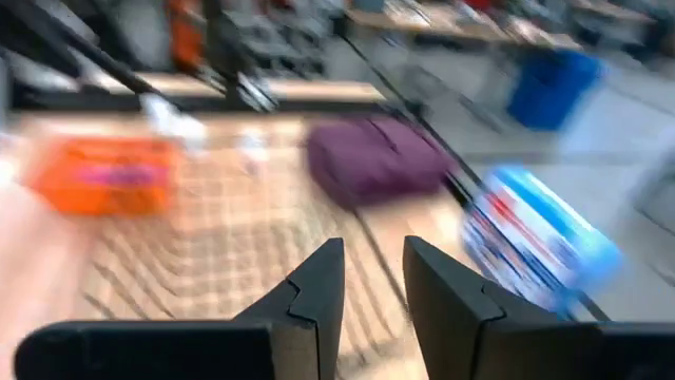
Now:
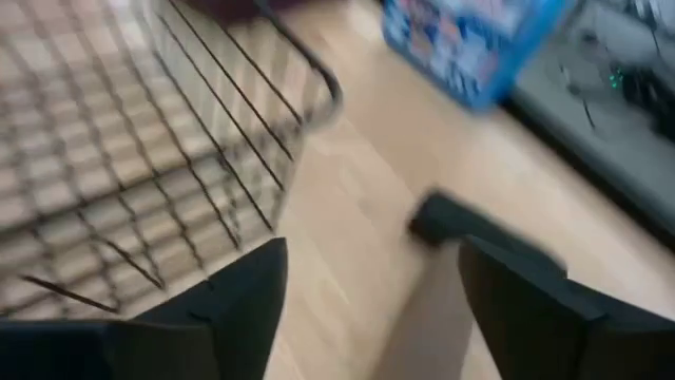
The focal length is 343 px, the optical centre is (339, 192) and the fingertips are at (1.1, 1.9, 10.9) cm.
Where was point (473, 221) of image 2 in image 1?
out of view
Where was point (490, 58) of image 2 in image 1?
[550, 295]
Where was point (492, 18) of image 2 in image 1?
[552, 268]
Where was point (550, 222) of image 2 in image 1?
out of view
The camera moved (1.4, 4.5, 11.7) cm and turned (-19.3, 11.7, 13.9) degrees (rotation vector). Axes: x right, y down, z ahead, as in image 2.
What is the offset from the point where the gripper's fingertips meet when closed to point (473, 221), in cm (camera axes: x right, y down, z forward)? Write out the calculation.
Same point in image 1: out of view, so can't triangulate
Estimated depth ≈ 22.9 cm
Right of the camera = (x - centre x) · depth / focal length = (473 - 339) · 22.9 / 343 = 8.9 cm
Down from the camera = (y - centre y) · depth / focal length = (221 - 192) · 22.9 / 343 = 1.9 cm
Offset = (right, down, depth) - fingertips = (8.9, 1.9, 22.9) - (1.1, 1.9, 10.9) = (7.8, 0.0, 12.0) cm
Between the fingers? no
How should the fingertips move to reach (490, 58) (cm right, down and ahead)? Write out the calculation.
Same point in image 1: (550, 295)
Lens distortion: small
Corrected for the turn = (550, 295) rotated by (19.3, -11.7, -13.9) degrees = (463, 134)
Disparity in y = 134 - 58 = 76 px
Pixels from centre = 134 - 192 = -58 px
Depth = (focal length · move down - pixels from centre · move ahead) / disparity = (343 · 4.5 - (-58) · 11.7) / 76 = (1543.5 - (-678.6)) / 76 = 2222.1 / 76 = 29.2 cm
Right of the camera ≈ 13.1 cm
Down from the camera ≈ -11.5 cm
Offset = (right, down, depth) - fingertips = (13.1, -11.5, 29.2) - (1.1, 1.9, 10.9) = (12.0, -13.4, 18.3) cm
Between the fingers? no
